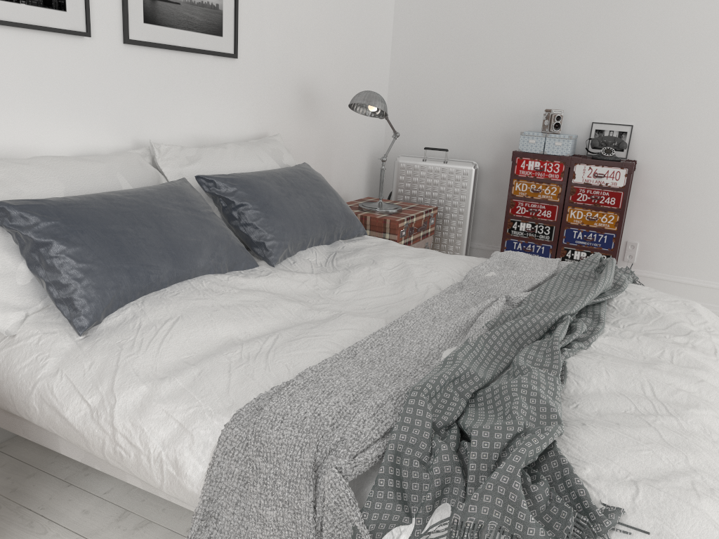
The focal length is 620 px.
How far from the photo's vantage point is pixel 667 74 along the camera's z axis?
3.90 m

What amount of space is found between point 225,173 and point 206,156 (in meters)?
0.10

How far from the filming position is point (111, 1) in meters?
2.39

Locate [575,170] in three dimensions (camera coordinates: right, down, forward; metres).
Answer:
(1.39, -0.64, 4.00)

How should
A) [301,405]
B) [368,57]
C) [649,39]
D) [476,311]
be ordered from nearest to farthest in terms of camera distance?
[301,405] → [476,311] → [649,39] → [368,57]

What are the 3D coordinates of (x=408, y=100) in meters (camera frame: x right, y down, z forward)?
(0.37, -1.27, 4.70)

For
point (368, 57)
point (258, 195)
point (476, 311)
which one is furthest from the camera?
point (368, 57)

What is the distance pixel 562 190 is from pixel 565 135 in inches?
14.3

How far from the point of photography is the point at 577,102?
4.17 metres

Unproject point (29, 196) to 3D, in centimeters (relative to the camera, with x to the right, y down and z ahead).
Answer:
(-100, -22, 188)

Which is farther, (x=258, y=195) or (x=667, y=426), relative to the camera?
(x=258, y=195)

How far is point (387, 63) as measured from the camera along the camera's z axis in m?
4.66

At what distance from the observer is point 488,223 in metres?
4.62

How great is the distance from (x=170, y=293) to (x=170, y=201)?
0.39 meters

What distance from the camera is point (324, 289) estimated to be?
2306 mm

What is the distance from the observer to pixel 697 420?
1.53m

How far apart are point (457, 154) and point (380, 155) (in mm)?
608

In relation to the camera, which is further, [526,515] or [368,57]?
[368,57]

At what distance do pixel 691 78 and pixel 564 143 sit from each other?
0.84 m

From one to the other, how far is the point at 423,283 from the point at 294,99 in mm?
1757

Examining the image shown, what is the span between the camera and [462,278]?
2452 mm

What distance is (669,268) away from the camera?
13.6ft

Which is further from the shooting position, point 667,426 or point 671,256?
point 671,256
